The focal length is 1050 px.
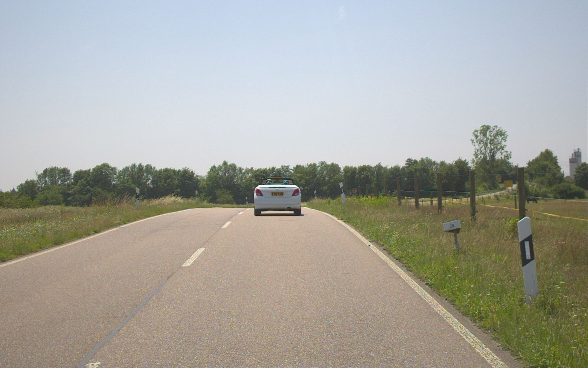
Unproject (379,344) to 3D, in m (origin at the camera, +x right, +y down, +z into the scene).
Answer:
(0.74, 1.39, 8.92)

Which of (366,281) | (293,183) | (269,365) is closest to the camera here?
(269,365)

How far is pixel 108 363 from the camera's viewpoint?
8066 mm

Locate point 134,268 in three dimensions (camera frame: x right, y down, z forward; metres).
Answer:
(-2.34, 1.30, 15.62)

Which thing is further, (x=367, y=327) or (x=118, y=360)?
(x=367, y=327)

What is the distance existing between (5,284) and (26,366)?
19.8 ft

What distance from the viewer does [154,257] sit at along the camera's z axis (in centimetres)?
1757

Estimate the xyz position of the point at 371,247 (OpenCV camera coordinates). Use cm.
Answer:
(144, 123, 1915)

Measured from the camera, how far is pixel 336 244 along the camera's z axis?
782 inches

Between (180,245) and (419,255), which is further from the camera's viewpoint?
(180,245)

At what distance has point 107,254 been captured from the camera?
18421mm

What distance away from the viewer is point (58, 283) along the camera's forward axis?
13.6m

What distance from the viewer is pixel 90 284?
44.1ft

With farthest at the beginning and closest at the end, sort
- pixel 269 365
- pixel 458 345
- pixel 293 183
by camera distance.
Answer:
pixel 293 183
pixel 458 345
pixel 269 365

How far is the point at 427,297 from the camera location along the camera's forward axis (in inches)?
476

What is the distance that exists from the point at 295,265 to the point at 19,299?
16.5ft

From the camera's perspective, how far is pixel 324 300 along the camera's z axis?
11.8 meters

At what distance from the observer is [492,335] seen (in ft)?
30.6

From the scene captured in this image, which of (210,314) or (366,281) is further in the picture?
(366,281)

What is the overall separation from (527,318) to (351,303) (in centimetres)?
272

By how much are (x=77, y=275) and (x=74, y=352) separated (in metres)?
6.43

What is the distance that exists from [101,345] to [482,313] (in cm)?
377

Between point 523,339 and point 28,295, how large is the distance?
247 inches
